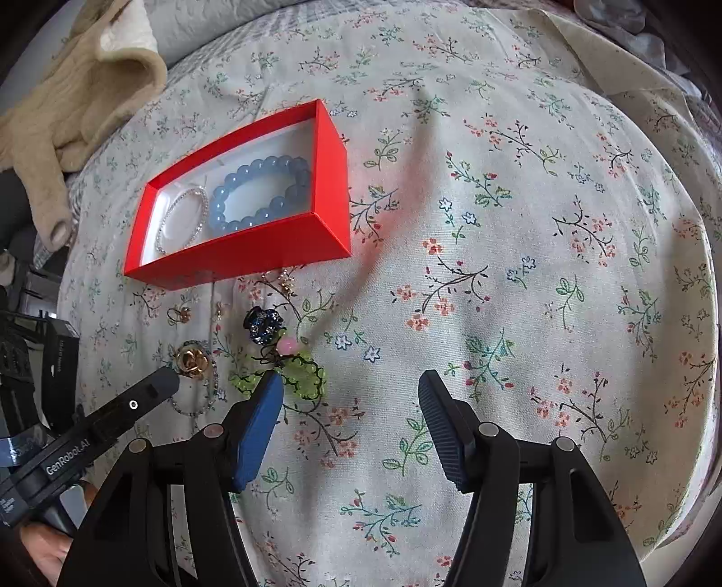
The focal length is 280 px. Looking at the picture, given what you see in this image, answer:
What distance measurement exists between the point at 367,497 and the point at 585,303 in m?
0.176

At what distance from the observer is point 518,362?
137mm

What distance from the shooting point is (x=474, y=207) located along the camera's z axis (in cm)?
15.9

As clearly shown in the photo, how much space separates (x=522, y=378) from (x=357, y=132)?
8.45 inches

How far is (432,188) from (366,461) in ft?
0.554

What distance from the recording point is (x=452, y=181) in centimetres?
16.2

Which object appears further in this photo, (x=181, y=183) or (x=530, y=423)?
(x=181, y=183)

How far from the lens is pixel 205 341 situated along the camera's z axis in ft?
0.651

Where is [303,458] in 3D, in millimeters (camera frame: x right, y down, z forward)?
(-30, 91, 147)

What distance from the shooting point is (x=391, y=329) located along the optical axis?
0.509 ft

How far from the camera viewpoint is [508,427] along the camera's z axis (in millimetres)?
127

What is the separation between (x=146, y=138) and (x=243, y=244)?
1.466ft

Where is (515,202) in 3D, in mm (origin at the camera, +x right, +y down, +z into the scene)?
(108, -69, 153)

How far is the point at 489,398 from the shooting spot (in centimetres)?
13.6

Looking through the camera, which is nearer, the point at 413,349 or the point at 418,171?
the point at 413,349

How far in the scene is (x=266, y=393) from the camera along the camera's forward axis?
0.098 metres

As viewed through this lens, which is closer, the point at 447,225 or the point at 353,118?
the point at 447,225

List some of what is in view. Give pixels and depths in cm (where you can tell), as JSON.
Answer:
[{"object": "green bead bracelet", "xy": [298, 375]}, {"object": "beige knitted garment", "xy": [77, 100]}, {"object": "bedspread", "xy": [519, 226], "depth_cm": 14.9}]
